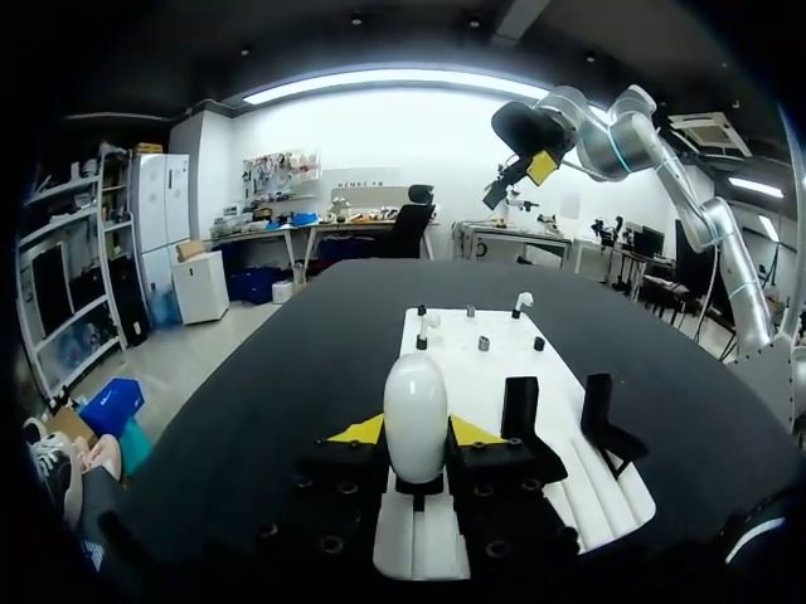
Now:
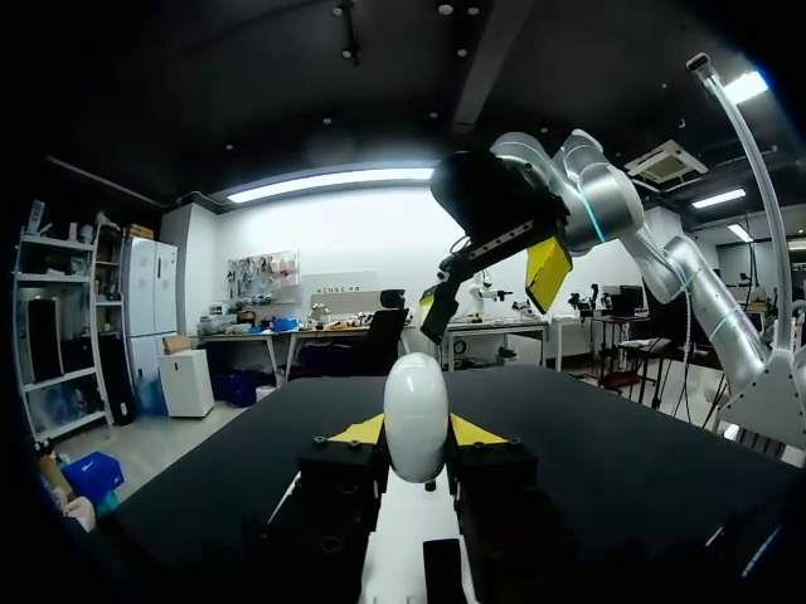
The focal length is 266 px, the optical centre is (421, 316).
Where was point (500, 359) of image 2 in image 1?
[520, 264]
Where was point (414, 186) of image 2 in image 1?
[451, 89]
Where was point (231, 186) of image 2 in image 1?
[246, 89]
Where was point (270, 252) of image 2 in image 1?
[289, 149]
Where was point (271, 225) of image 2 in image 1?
[291, 123]
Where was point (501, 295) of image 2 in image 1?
[528, 205]
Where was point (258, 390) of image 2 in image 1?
[275, 286]
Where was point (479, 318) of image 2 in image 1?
[503, 224]
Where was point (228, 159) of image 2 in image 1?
[243, 63]
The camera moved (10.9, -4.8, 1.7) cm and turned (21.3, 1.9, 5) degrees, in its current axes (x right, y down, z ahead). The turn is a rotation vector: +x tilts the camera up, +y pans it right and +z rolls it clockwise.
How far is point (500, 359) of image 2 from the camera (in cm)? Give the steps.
Same point in image 1: (520, 264)
Lens distortion: small
Corrected for the turn = (520, 264) rotated by (-21.3, -1.9, -5) degrees = (509, 356)
Shift in x = 509 − 500 = 9 px, too small to triangulate
Estimated depth ≈ 302.7 cm
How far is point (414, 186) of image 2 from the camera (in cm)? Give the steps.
Same point in image 1: (451, 89)
Lens distortion: too large to triangulate
Estimated depth ≈ 314.2 cm
